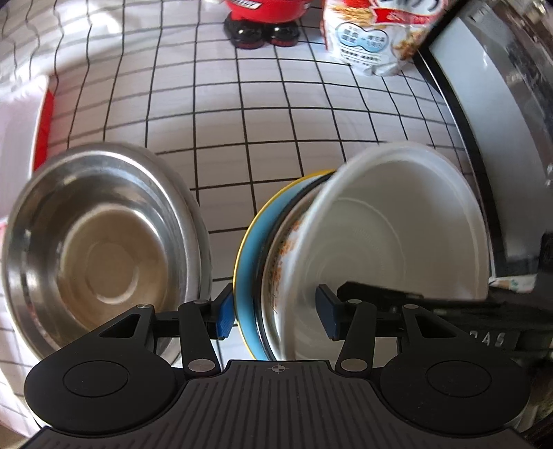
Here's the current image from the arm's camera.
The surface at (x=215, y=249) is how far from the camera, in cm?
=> around 20.8 centimeters
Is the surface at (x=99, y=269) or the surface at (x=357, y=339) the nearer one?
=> the surface at (x=357, y=339)
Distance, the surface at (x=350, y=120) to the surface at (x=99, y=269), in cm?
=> around 28.4 centimeters
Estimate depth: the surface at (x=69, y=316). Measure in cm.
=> around 15.6 centimeters
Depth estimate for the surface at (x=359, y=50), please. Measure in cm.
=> around 23.3 centimeters
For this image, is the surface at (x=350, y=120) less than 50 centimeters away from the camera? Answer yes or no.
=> yes
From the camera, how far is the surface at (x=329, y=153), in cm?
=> around 24.5 centimeters
